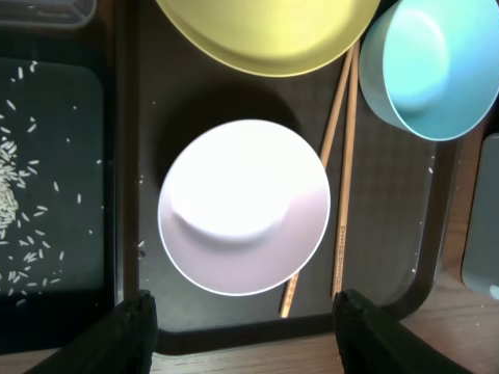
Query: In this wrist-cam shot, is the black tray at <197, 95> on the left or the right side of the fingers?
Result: left
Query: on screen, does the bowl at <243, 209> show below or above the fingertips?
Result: above
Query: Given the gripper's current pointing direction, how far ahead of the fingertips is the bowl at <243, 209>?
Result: around 6 inches
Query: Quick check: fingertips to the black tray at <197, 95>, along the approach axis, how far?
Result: around 7 inches
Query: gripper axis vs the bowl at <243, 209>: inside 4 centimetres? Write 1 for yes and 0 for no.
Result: 0
